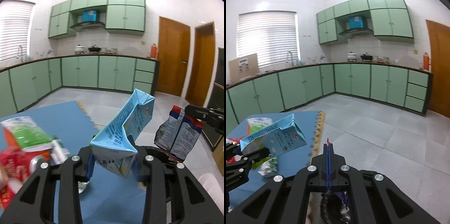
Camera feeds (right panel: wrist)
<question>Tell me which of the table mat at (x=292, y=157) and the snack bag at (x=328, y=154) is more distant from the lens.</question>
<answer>the table mat</answer>
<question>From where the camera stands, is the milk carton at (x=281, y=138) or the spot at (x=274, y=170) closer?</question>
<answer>the milk carton at (x=281, y=138)</answer>
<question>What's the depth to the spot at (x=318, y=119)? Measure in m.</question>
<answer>0.513 meters</answer>
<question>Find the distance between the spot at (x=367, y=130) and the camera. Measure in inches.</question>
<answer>50.6 inches</answer>
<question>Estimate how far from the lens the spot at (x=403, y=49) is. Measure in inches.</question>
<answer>69.1 inches</answer>
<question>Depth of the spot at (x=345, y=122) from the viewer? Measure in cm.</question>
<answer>146.8 centimeters</answer>
